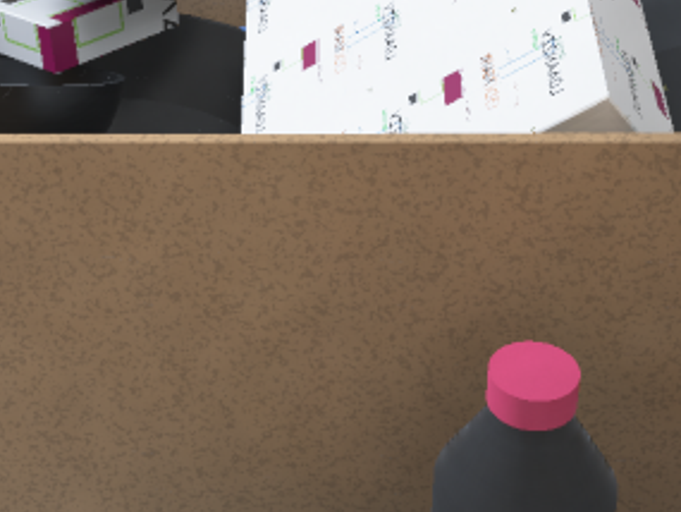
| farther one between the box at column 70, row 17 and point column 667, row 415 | The box at column 70, row 17 |
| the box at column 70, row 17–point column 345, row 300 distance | 24.7 cm |
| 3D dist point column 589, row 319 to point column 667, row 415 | 5.7 cm |
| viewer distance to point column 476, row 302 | 57.4 cm |
